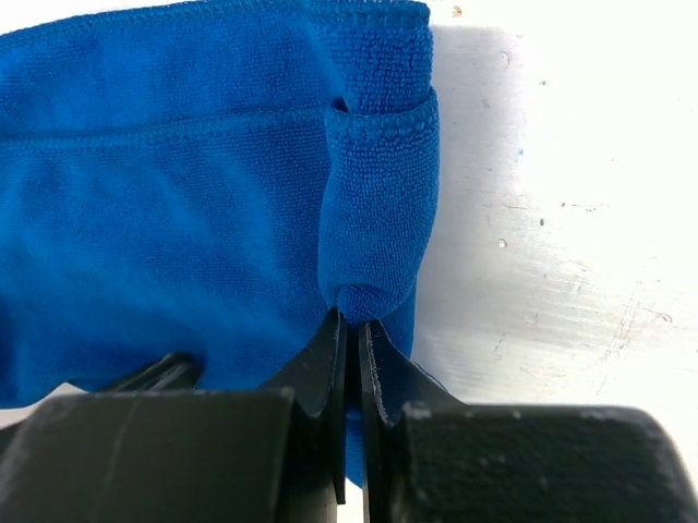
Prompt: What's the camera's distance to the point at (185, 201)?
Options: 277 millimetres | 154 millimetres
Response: 154 millimetres

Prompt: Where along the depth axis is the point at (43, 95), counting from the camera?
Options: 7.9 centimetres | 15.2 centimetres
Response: 15.2 centimetres

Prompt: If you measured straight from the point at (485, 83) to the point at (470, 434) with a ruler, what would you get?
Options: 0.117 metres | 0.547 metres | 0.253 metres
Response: 0.117 metres

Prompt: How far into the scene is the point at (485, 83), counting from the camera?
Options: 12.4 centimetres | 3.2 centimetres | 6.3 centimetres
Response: 12.4 centimetres

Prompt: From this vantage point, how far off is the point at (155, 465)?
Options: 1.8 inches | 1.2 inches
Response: 1.2 inches

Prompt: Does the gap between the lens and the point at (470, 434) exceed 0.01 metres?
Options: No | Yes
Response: Yes

